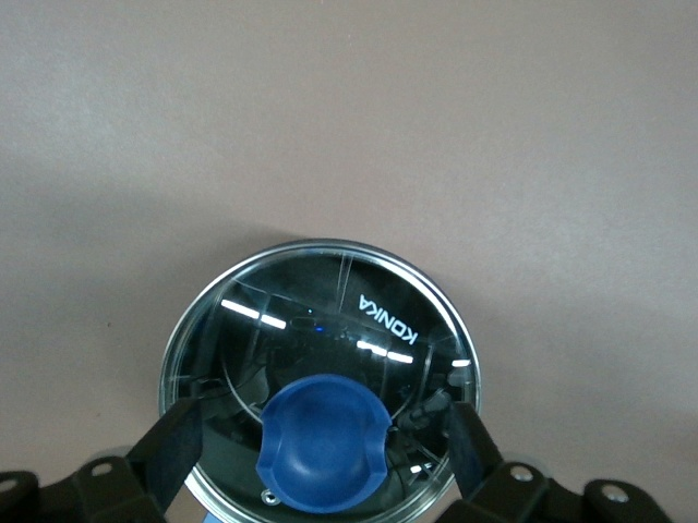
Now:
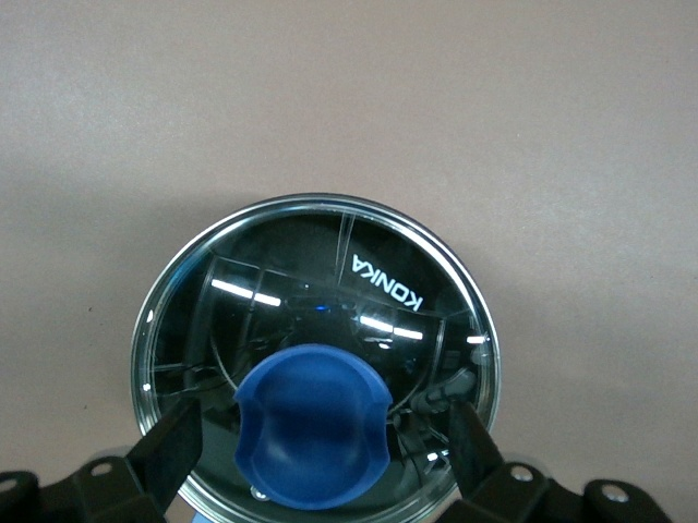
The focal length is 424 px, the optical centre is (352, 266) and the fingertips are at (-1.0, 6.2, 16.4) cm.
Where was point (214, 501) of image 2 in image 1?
[225, 504]
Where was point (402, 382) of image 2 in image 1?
[394, 401]
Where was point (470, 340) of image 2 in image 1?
[455, 363]
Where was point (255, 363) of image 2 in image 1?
[273, 385]
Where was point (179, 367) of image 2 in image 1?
[186, 378]
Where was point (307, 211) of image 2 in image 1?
[320, 254]
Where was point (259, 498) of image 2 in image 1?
[268, 502]
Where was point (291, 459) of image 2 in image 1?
[304, 470]
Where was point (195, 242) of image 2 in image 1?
[221, 276]
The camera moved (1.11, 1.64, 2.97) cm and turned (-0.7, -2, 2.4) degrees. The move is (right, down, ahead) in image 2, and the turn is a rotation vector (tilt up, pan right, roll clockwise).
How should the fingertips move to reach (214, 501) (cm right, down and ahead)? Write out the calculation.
In image 1: (225, 504)
Lens distortion: small
Without the rotation = (225, 504) rotated by (0.7, 2, -2.4) degrees = (252, 500)
Parallax in x = 252 - 214 = 38 px
Pixels from centre = 252 - 352 = -100 px
Depth = (focal length * move right - pixels from centre * move ahead) / parallax = (424 * 1.11 - (-100) * 2.97) / 38 = (470.64 - (-297)) / 38 = 767.64 / 38 = 20.2 cm
Right of the camera ~ -6.7 cm
Down from the camera ~ 11.4 cm
From the fingertips = (right, down, depth) - fingertips = (-6.7, 11.4, 20.2) - (-1.0, 6.2, 16.4) = (-5.7, 5.2, 3.8) cm
Would closing now pinch that exact spot? no
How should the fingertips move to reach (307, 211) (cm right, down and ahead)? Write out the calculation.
In image 1: (320, 254)
Lens distortion: small
Without the rotation = (320, 254) rotated by (0.7, 2, -2.4) degrees = (334, 250)
Parallax in y = 250 - 211 = 39 px
Pixels from centre = 250 - 266 = -16 px
Depth = (focal length * move down - pixels from centre * move ahead) / parallax = (424 * 1.64 - (-16) * 2.97) / 39 = (695.36 - (-47.52)) / 39 = 742.88 / 39 = 19.0 cm
Right of the camera = (x - centre x) * depth / focal length = (307 - 352) * 19.0 / 424 = -2.0 cm
Down from the camera = (y - centre y) * depth / focal length = (211 - 266) * 19.0 / 424 = -2.5 cm
From the fingertips = (right, down, depth) - fingertips = (-2.0, -2.5, 19.0) - (-1.0, 6.2, 16.4) = (-1.0, -8.7, 2.6) cm
Would closing now pinch that exact spot? no
